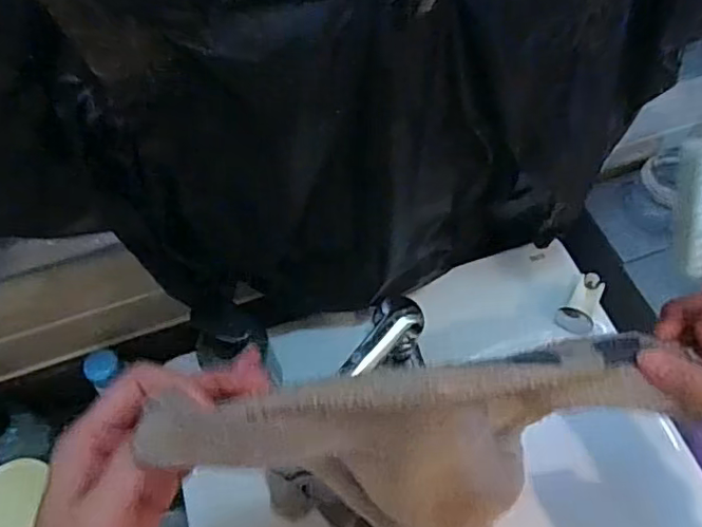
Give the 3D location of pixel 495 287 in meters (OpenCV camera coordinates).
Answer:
(0.163, 0.026, 0.687)

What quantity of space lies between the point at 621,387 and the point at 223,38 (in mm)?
307

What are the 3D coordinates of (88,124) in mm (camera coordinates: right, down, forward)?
(-148, -79, 339)

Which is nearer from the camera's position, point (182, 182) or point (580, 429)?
point (182, 182)

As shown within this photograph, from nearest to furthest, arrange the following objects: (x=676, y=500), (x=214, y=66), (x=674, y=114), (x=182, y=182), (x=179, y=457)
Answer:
(x=179, y=457)
(x=214, y=66)
(x=182, y=182)
(x=676, y=500)
(x=674, y=114)

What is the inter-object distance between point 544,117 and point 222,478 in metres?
0.452

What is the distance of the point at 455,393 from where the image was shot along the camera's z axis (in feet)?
1.131

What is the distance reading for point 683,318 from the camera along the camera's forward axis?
0.356 m

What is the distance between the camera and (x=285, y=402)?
12.52 inches

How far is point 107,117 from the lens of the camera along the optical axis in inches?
13.54

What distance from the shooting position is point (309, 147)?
0.439 meters

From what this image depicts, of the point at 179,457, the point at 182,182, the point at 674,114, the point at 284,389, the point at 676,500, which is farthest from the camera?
the point at 674,114

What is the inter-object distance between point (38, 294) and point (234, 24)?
504 millimetres

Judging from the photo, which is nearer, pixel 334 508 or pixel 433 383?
pixel 433 383

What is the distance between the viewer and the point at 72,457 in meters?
0.282

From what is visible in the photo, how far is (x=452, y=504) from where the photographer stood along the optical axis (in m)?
0.638

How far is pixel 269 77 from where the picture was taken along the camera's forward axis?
371 millimetres

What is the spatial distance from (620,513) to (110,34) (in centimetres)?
60.4

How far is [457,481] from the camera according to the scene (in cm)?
64.1

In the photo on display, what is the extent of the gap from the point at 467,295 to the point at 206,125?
401 mm

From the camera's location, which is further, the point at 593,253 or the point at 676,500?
the point at 593,253

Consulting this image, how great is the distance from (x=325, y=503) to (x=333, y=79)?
17.46 inches

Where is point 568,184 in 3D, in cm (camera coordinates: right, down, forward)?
(20.0, -7.4, 55.5)
